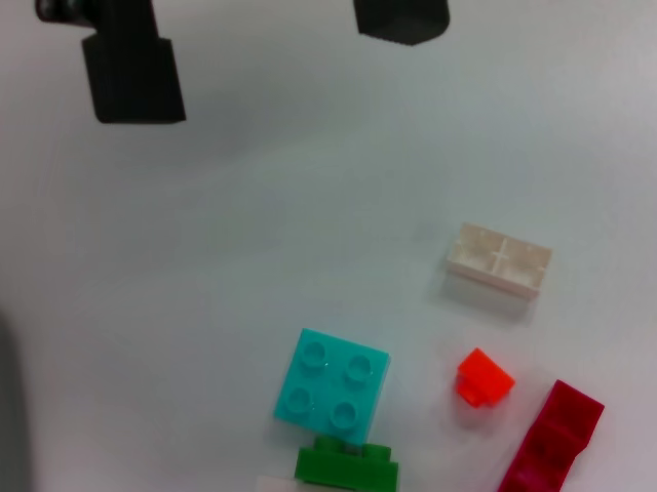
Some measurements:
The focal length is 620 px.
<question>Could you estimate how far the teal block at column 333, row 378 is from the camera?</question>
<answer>It's about 20.3 centimeters away.</answer>
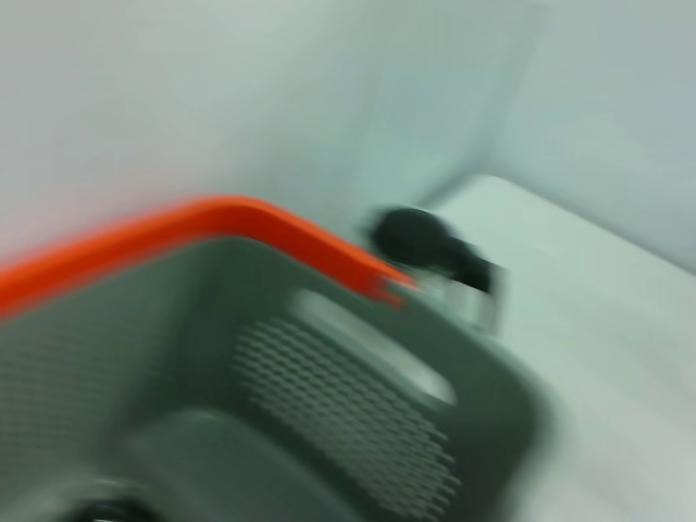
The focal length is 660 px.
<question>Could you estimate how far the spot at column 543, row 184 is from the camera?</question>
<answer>It's about 82.2 centimeters away.</answer>
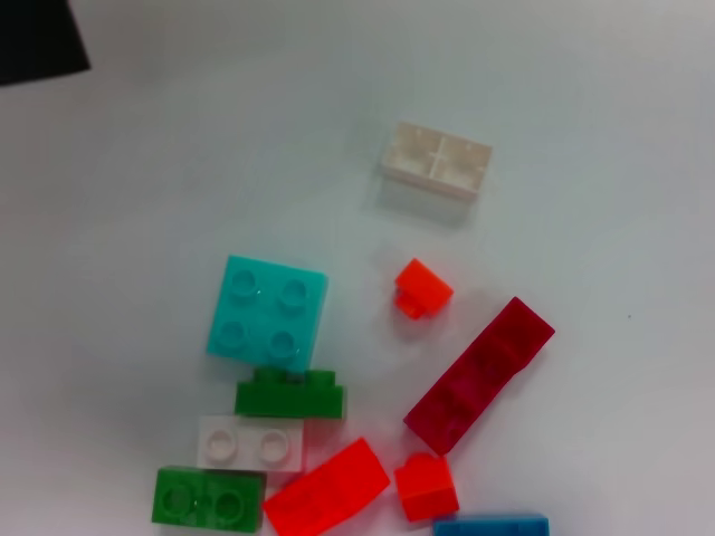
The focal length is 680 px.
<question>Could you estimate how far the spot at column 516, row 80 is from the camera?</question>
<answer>It's about 21.7 centimeters away.</answer>
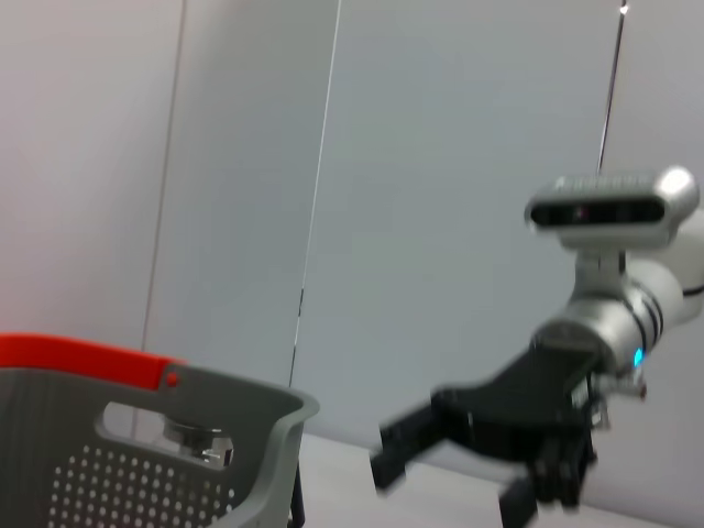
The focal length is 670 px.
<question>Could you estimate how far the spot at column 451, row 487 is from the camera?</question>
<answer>It's about 82.3 centimeters away.</answer>
